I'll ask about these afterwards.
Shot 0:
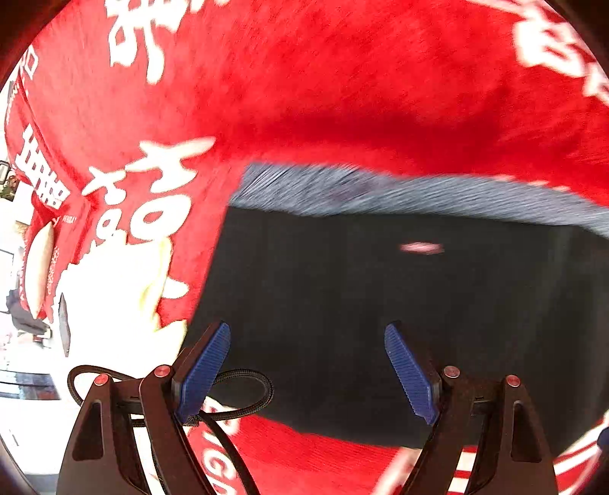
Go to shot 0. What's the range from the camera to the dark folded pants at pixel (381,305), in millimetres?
136 mm.
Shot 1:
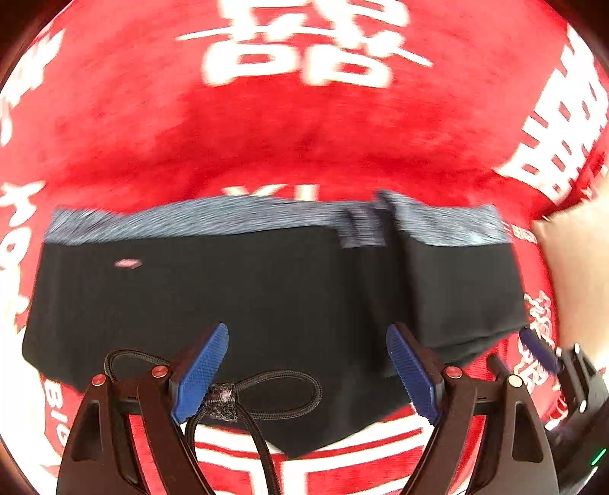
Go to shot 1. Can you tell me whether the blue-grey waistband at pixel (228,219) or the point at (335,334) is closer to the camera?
The point at (335,334).
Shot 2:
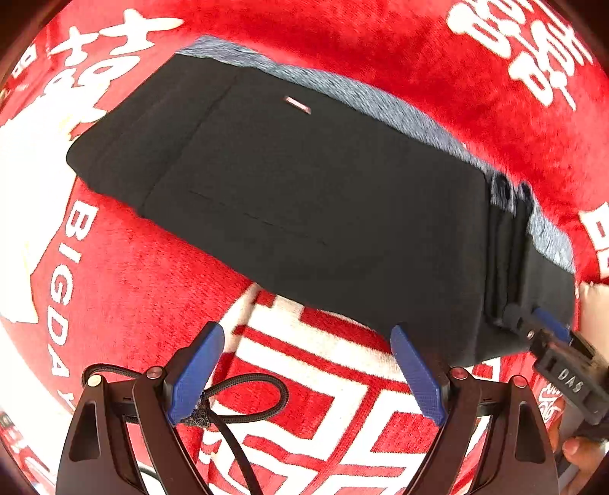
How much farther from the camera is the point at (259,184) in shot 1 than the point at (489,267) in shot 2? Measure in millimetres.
67 mm.
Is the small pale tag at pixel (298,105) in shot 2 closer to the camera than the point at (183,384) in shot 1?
No.
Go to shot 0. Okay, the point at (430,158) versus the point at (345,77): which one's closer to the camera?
The point at (345,77).
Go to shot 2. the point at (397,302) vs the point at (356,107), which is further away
The point at (356,107).
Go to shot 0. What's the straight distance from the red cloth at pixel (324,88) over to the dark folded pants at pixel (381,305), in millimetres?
161 mm.
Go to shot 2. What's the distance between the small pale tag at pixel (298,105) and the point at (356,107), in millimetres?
66 mm.
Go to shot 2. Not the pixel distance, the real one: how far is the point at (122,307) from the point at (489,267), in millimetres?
375 mm.
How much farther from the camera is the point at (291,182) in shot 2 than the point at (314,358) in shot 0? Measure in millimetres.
59 mm.
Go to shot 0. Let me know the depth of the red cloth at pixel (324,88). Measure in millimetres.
145 mm.
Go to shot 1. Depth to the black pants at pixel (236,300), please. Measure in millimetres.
195 mm.
